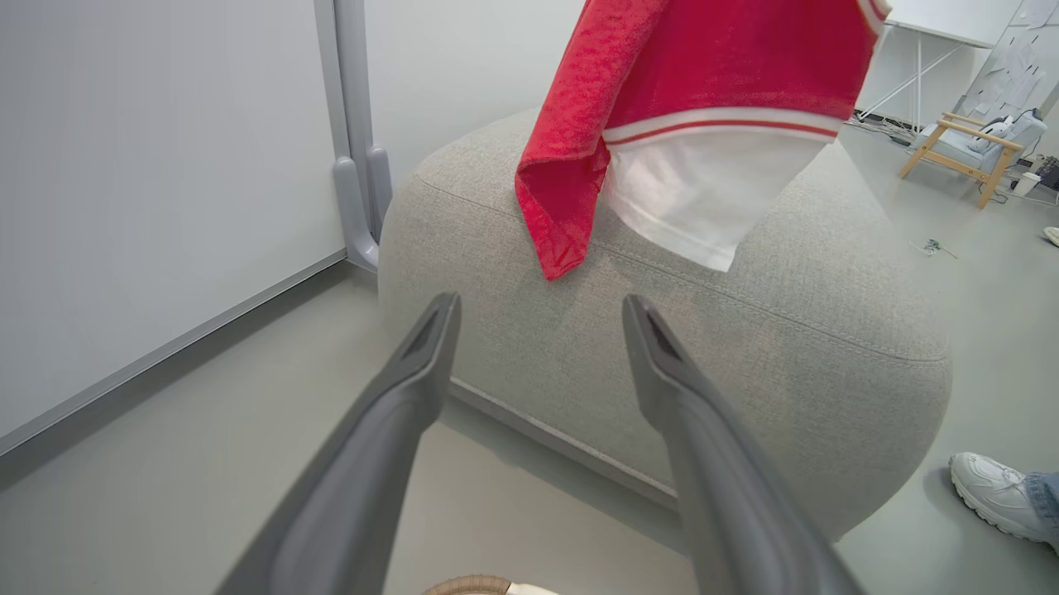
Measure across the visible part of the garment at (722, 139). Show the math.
Real span ≈ 18.8 cm
Edges: (530, 139), (832, 139)
Span in the image = 832 - 530 = 302 px
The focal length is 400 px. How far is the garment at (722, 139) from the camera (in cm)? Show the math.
Depth = focal length * real span / span in the image = 400 * 18.8 / 302 = 24.9 cm
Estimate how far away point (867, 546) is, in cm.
48.1
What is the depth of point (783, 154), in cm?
25.9
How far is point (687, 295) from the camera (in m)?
0.320
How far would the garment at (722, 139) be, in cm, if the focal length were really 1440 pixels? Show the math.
Depth = focal length * real span / span in the image = 1440 * 18.8 / 302 = 89.6 cm
